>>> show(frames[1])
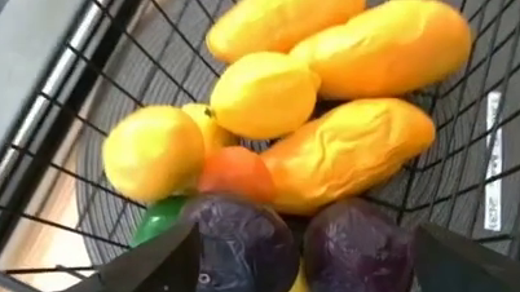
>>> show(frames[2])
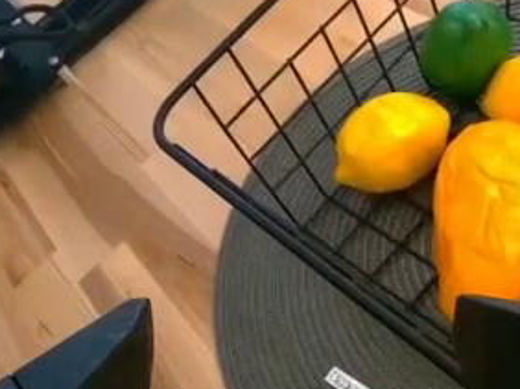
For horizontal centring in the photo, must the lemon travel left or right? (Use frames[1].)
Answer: Right
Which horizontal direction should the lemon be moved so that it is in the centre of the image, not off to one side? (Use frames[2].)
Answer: Left
